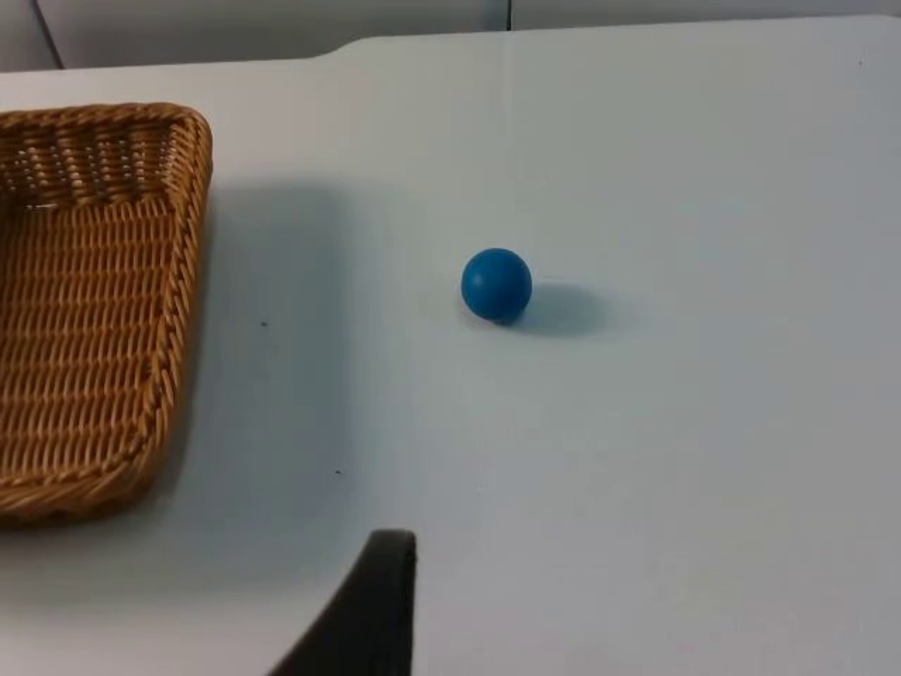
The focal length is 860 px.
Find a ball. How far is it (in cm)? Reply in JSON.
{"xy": [496, 282], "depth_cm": 48.8}
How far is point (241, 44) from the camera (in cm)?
77.4
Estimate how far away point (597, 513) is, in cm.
43.3
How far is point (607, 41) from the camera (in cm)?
72.4
